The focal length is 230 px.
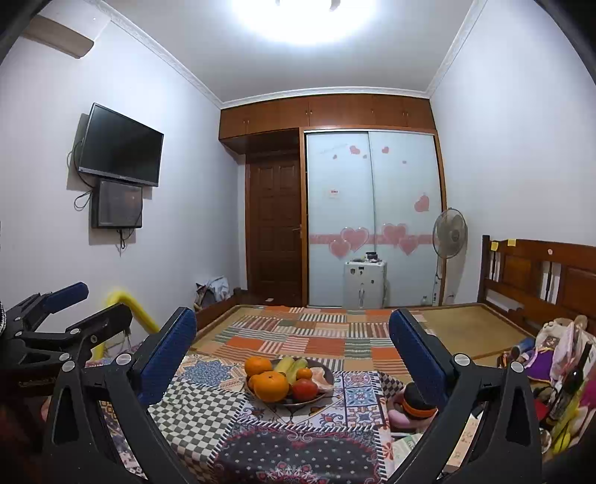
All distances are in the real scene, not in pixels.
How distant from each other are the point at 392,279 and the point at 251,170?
7.663ft

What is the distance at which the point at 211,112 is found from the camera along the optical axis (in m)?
2.276

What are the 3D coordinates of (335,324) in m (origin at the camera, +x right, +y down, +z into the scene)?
(0.261, 0.452, 1.283)

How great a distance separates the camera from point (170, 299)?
1743 mm

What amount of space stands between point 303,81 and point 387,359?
263.5 centimetres

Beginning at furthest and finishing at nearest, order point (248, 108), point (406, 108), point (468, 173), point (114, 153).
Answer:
1. point (248, 108)
2. point (406, 108)
3. point (468, 173)
4. point (114, 153)

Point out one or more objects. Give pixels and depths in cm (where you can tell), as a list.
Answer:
- red tomato (304, 389): 38.0 cm
- round plush toy (413, 405)

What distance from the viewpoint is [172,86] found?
59.99 inches

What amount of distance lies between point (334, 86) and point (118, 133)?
2244mm

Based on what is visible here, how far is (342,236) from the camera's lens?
2.327 meters

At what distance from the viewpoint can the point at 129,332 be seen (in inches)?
49.14

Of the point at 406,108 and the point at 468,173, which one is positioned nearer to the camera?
the point at 468,173

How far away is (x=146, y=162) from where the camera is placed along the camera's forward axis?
1.336 m

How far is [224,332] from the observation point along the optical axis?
3.872ft

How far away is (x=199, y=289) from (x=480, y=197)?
8.787 feet

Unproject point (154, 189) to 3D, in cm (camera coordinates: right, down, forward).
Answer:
(-108.1, -45.9, 155.2)

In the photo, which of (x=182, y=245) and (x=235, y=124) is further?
(x=235, y=124)

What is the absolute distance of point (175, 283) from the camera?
1.824 metres
